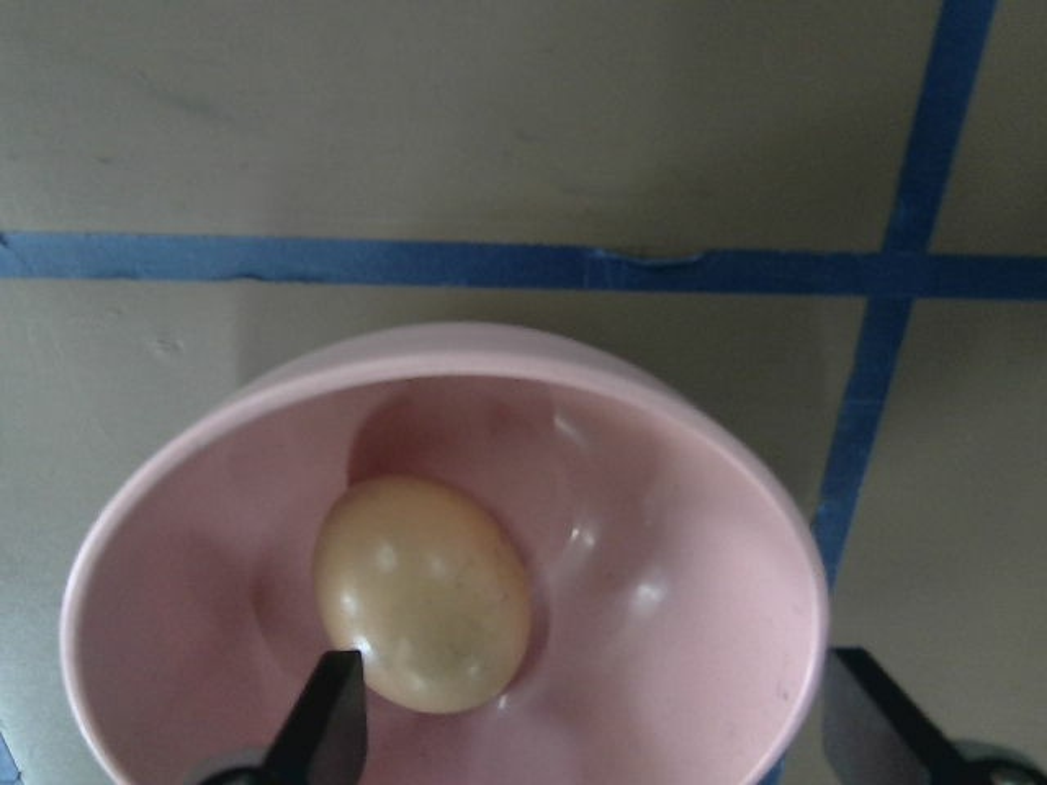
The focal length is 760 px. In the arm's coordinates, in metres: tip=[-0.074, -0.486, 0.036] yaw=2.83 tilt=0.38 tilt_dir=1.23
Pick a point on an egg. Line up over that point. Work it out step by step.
Egg: at (419, 579)
Spot straight below the gripper: (580, 594)
Error right in the picture ≈ -0.035 m
Error up in the picture ≈ 0.016 m
Picture right, in the arm's axes = (cos(yaw), sin(yaw)) = (cos(2.83), sin(2.83)) = (-0.952, 0.307)
Picture up, in the arm's axes = (-sin(yaw), cos(yaw)) = (-0.307, -0.952)
Move = error right * picture right + error up * picture up = -0.035 * (-0.952, 0.307) + 0.016 * (-0.307, -0.952) = (0.028, -0.026) m
Target = tip + move = (-0.074, -0.486) + (0.028, -0.026) = (-0.046, -0.512) m
Length of the move = sqrt(0.028^2 + (-0.026)^2) = 0.038 m
Lined up to begin with (within 0.02 m)? 0.038 >= 0.02, so no
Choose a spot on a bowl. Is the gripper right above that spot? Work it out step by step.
Bowl: at (671, 669)
Spot straight below the gripper: (580, 594)
Error right in the picture ≈ 0.020 m
Error up in the picture ≈ -0.006 m
Picture right, in the arm's axes = (cos(yaw), sin(yaw)) = (cos(2.83), sin(2.83)) = (-0.952, 0.307)
Picture up, in the arm's axes = (-sin(yaw), cos(yaw)) = (-0.307, -0.952)
Move = error right * picture right + error up * picture up = 0.020 * (-0.952, 0.307) + (-0.006) * (-0.307, -0.952) = (-0.017, 0.012) m
Target = tip + move = (-0.074, -0.486) + (-0.017, 0.012) = (-0.091, -0.474) m
Length of the move = sqrt((-0.017)^2 + 0.012^2) = 0.021 m
Lined up (within 0.02 m)? 0.021 >= 0.02, so no
